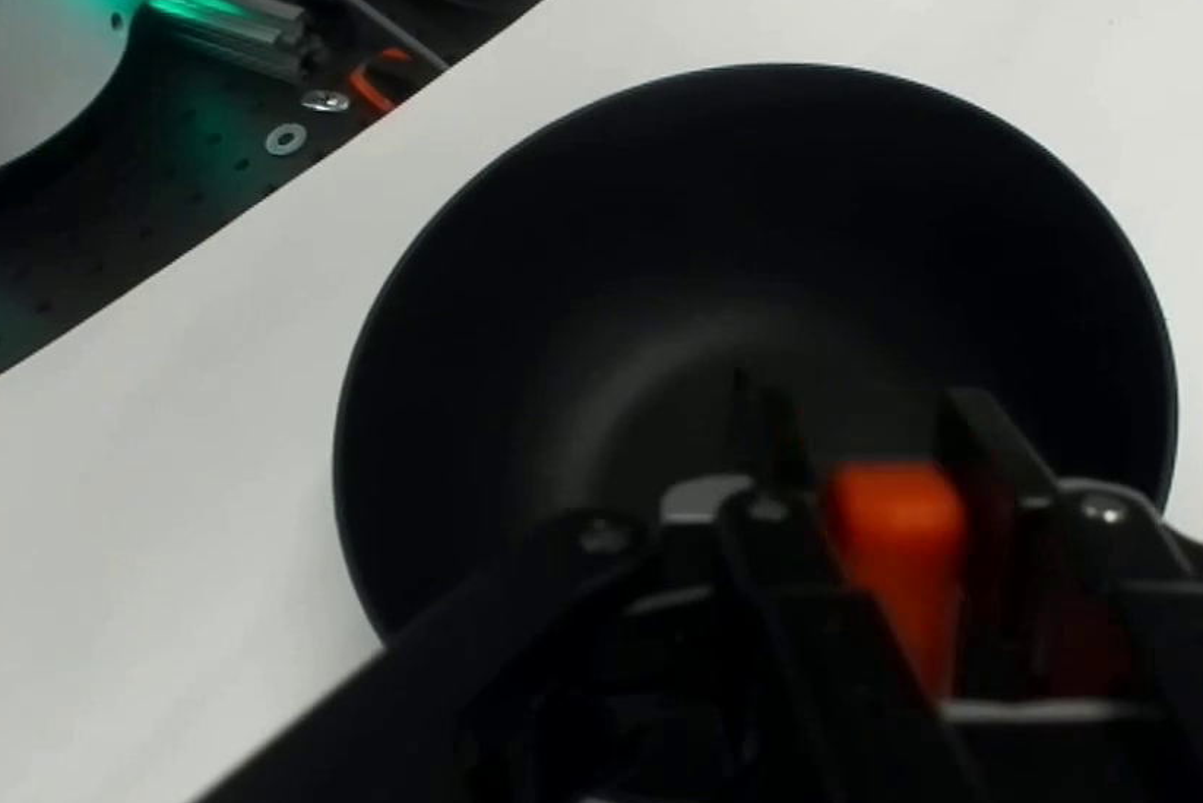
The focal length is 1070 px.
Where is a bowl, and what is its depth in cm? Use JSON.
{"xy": [760, 190], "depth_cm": 28.8}
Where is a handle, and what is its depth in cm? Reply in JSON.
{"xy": [899, 530], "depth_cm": 13.9}
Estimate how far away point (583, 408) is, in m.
0.30
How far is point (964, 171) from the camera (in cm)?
26.6
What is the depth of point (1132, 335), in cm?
23.6
